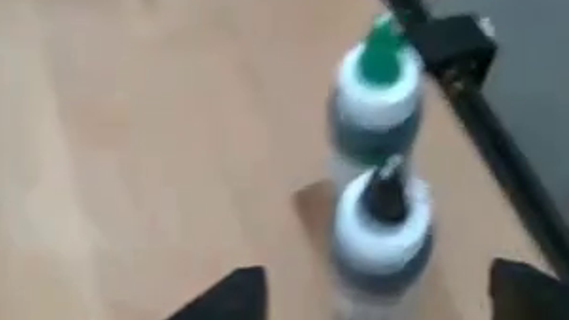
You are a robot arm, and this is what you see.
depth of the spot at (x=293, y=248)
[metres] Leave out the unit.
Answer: 0.279
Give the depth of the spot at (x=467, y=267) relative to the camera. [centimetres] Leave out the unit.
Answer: 26.6
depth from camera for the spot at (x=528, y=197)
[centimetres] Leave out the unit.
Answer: 28.1
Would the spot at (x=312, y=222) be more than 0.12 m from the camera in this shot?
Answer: Yep.
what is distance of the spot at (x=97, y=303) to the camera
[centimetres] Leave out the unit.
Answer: 27.4
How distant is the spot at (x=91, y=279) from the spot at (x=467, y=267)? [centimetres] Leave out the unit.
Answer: 16.8
